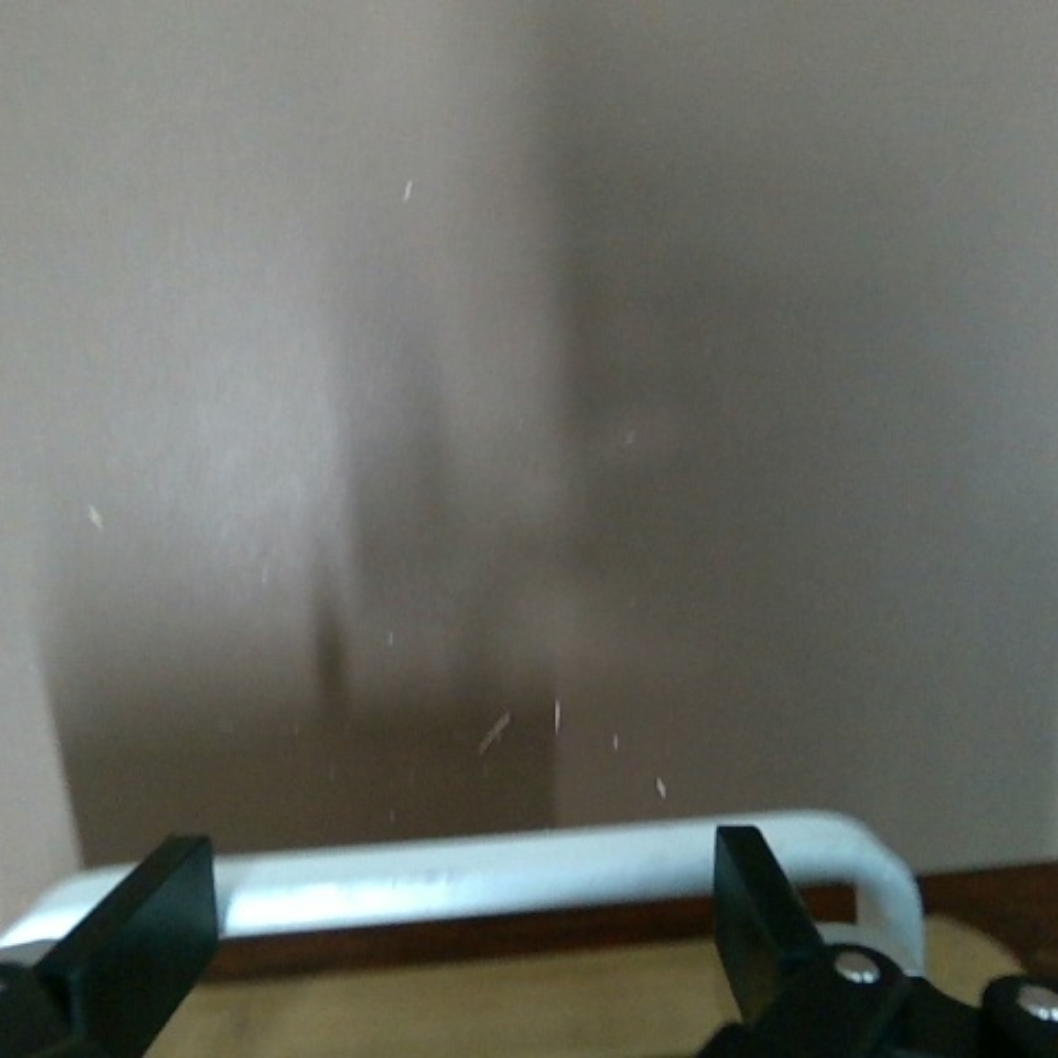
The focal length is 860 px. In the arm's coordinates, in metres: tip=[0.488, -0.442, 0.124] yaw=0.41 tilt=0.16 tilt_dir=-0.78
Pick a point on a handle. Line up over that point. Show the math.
Handle: at (534, 865)
Spot straight below the gripper: (464, 861)
Offset right in the image ≈ 0.013 m
Offset up in the image ≈ 0.000 m
Image right, in the arm's axes = (cos(yaw), sin(yaw)) = (cos(0.41), sin(0.41)) = (0.917, 0.399)
Image up, in the arm's axes = (-sin(yaw), cos(yaw)) = (-0.399, 0.917)
Move = offset right × image right + offset up × image up = 0.013 × (0.917, 0.399) + 0.000 × (-0.399, 0.917) = (0.012, 0.005) m
New position = tip + move = (0.488, -0.442) + (0.012, 0.005) = (0.500, -0.437) m
Distance to move = √(0.012² + 0.005²) = 0.013 m
Lined up already (within 0.02 m)? 0.013 < 0.02, so yes
